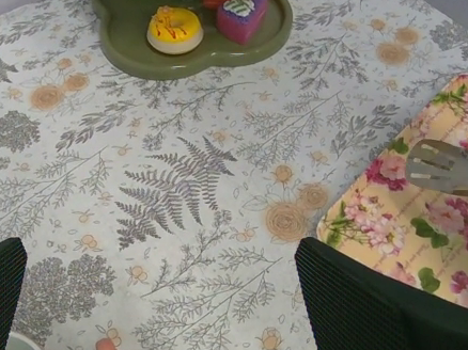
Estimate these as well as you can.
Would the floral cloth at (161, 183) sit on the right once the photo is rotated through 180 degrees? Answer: Yes.
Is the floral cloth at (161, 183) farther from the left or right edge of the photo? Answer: Right.
